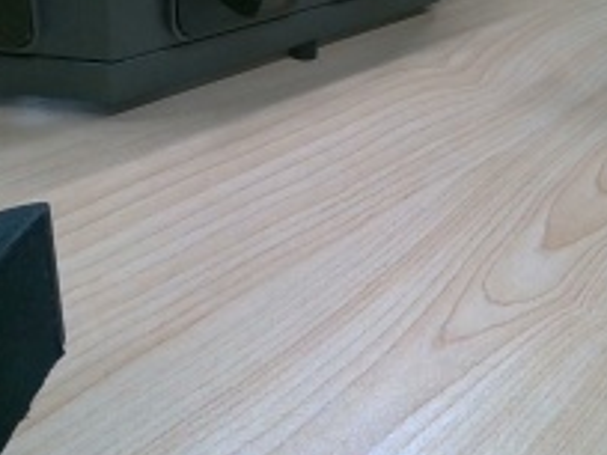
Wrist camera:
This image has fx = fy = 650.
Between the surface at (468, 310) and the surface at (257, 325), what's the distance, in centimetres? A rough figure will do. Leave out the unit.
7

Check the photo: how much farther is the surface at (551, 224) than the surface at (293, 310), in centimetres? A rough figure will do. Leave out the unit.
5

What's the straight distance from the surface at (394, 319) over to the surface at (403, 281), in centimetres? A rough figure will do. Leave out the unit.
2

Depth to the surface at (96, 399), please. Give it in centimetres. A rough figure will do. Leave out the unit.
19

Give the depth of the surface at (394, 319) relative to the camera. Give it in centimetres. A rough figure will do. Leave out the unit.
22

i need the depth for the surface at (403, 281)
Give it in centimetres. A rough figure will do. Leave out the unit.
24

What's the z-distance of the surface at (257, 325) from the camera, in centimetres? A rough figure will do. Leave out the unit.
21

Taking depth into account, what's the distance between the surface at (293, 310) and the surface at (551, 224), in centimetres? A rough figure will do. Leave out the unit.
12

